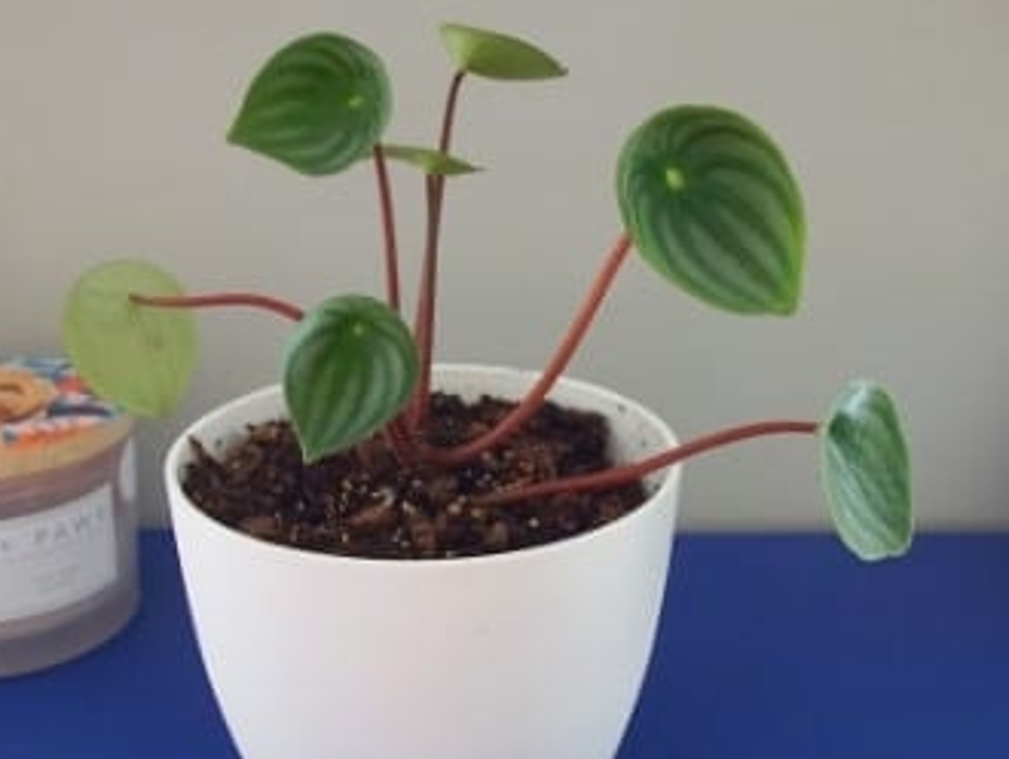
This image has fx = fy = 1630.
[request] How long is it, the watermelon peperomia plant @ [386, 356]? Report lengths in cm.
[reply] about 20.2 cm
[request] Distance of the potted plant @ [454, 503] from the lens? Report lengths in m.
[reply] about 0.474 m
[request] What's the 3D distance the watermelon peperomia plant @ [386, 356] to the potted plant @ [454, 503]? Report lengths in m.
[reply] about 0.078 m
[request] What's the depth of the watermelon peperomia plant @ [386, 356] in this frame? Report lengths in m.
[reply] about 0.410 m
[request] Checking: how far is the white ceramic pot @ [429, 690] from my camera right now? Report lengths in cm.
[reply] about 44.5 cm
